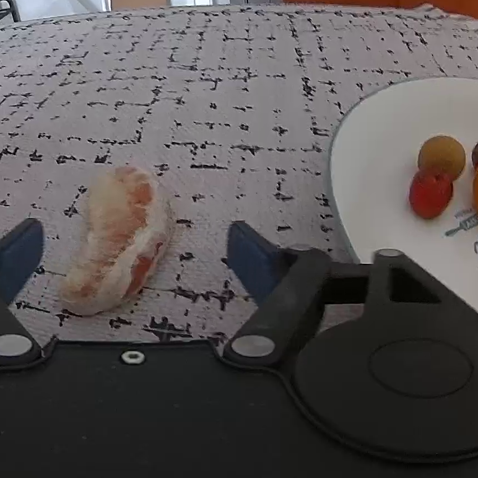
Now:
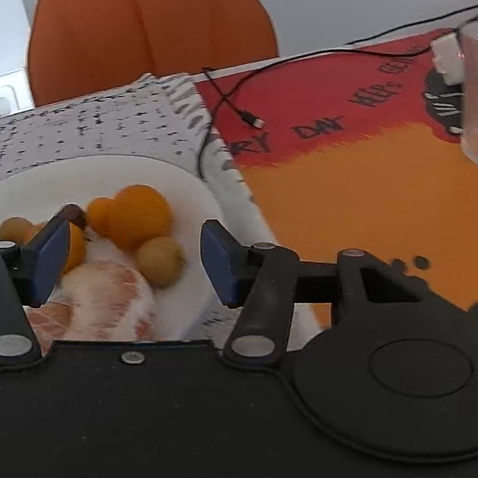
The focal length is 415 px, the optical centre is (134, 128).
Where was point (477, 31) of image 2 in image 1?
out of view
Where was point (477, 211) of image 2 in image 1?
out of view
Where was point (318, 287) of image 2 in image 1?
on the gripper
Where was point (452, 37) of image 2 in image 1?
out of view
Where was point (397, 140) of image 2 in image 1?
out of view
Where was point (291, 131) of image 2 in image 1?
out of view
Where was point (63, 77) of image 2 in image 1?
out of view
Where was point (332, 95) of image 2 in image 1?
out of view
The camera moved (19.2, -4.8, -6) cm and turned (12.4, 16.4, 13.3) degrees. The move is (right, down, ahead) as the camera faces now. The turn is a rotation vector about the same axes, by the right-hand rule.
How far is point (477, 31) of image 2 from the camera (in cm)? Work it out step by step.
Same point in image 1: out of view, so can't triangulate
Depth by eye ~ 22.5 cm
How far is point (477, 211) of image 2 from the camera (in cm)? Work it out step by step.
Same point in image 1: out of view, so can't triangulate
Depth by eye ~ 20.1 cm
